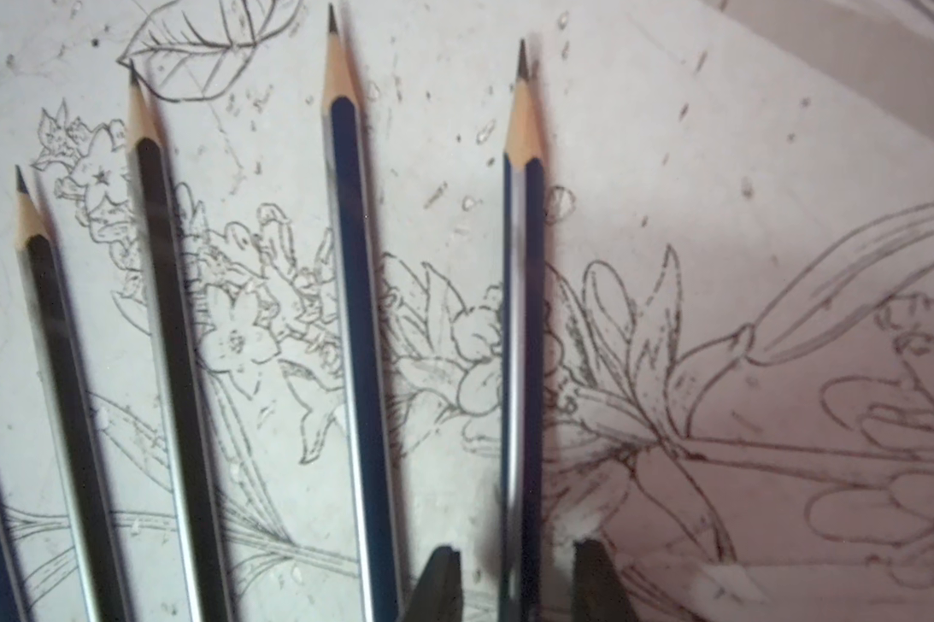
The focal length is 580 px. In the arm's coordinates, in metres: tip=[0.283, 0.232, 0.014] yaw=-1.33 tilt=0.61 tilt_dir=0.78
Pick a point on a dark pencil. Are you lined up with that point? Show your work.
Dark pencil: pixel (213, 613)
Going straight down, the gripper lands at: (524, 573)
Error right in the image ≈ -0.071 m
Error up in the image ≈ -0.020 m
Image right, in the arm's axes = (cos(yaw), sin(yaw)) = (cos(-1.33), sin(-1.33)) = (0.238, -0.971)
Image up, in the arm's axes = (-sin(yaw), cos(yaw)) = (0.971, 0.238)
Move = error right * image right + error up * image up = -0.071 * (0.238, -0.971) + (-0.020) * (0.971, 0.238) = (-0.036, 0.064) m
Target = tip + move = (0.283, 0.232) + (-0.036, 0.064) = (0.247, 0.296) m
Length of the move = sqrt((-0.036)^2 + 0.064^2) = 0.073 m
Lined up (within 0.02 m)? 0.073 >= 0.02, so no
